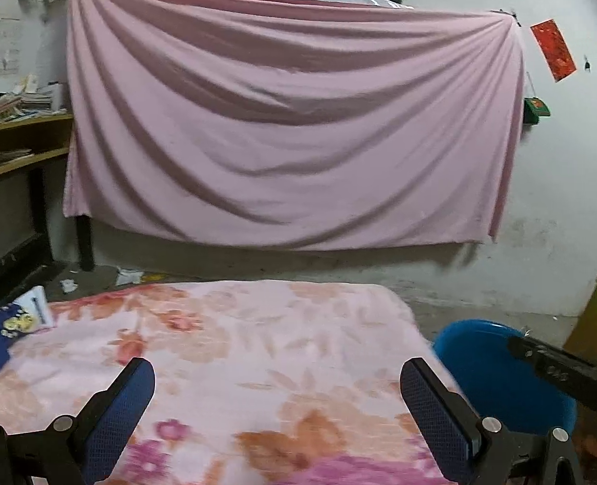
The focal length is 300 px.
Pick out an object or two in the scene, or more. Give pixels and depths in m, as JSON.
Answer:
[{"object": "floral cloth-covered table", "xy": [225, 337], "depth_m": 0.249}, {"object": "pink sheet", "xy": [287, 117], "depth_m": 0.939}, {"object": "blue bin", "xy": [498, 376], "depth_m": 0.391}]

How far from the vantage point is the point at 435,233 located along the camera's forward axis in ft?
3.605

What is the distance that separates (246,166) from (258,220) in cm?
19.1

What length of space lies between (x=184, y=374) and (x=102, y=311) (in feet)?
0.386

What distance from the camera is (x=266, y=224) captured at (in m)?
1.024

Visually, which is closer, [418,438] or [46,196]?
[418,438]

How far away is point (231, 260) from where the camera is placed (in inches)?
46.27

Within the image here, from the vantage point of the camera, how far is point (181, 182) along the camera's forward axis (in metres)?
0.935

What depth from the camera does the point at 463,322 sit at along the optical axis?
0.403m

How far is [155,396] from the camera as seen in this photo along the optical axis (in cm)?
16.3

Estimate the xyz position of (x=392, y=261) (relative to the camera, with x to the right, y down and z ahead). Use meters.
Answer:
(0.408, 0.077, 1.230)

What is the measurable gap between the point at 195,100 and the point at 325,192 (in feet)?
1.816

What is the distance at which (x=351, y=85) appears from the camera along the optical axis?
2.974ft

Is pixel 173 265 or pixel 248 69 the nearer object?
pixel 248 69

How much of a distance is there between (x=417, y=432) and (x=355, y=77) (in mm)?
1027

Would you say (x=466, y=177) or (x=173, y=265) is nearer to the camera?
(x=466, y=177)

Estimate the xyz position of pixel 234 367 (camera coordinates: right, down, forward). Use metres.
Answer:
(-0.050, 0.100, 0.216)

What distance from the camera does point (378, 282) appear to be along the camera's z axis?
49.73 inches
